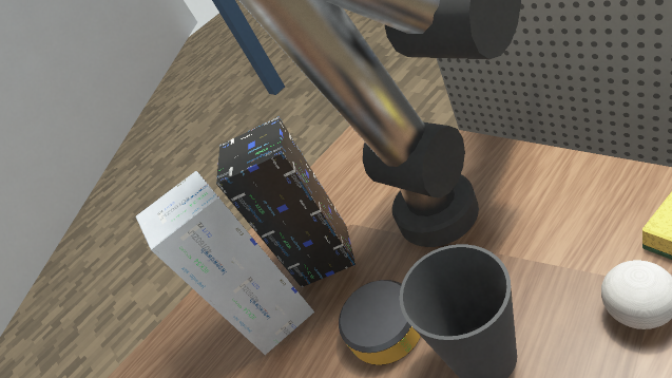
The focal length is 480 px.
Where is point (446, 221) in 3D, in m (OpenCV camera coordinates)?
(0.124, 0.036, 0.526)

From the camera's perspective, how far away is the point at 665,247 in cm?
42.0

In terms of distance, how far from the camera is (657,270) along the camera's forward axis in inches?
14.62

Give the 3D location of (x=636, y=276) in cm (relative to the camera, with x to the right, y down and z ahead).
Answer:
(24.1, 7.0, 37.1)

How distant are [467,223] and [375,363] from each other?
18.9 cm

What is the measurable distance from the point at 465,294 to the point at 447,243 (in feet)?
0.388

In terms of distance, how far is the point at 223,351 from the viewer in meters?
0.578

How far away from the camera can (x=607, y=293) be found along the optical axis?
1.268ft

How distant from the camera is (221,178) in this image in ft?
1.592

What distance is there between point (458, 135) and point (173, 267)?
31.3 centimetres

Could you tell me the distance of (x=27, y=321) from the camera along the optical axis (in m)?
2.379

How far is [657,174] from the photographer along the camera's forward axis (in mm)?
495

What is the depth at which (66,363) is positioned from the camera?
2.020 metres

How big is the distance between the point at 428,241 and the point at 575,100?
0.444 meters

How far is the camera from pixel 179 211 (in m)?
0.449

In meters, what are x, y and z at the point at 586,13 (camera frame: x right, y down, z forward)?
(0.359, -0.251, 0.682)

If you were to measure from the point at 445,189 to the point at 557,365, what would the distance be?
0.200m
